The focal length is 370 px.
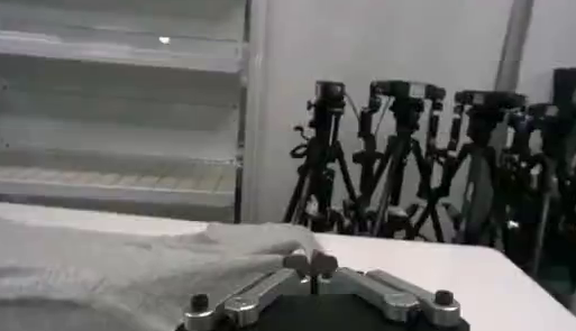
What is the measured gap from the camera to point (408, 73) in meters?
1.606

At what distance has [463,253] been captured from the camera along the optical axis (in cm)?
61.0

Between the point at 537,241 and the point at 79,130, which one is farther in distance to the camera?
the point at 79,130

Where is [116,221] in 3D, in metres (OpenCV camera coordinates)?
(-0.292, 0.096, 0.637)

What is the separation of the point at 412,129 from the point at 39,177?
3.706ft

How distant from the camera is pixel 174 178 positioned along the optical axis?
1182 mm

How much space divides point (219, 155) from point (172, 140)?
17.9 cm

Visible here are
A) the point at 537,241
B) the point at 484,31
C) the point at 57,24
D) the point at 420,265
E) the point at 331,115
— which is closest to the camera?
the point at 420,265

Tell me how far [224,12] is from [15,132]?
867 mm

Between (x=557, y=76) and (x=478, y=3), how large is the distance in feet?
1.588

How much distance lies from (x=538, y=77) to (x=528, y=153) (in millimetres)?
667

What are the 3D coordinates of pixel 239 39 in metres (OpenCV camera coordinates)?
(-0.174, -0.454, 1.378)

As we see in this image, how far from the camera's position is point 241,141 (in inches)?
35.65

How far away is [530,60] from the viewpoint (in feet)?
5.302

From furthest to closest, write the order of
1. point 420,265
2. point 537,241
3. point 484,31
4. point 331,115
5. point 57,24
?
point 484,31 → point 57,24 → point 537,241 → point 331,115 → point 420,265

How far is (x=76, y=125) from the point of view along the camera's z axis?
1.373 meters

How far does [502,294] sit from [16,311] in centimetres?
57.1

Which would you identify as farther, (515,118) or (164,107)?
(164,107)

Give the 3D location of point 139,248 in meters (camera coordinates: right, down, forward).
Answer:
(-0.208, 0.117, 0.522)

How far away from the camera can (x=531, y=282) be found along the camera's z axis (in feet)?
1.708

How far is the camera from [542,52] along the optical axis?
160.9 cm

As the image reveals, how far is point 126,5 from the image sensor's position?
1.344m

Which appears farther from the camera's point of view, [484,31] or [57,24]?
[484,31]
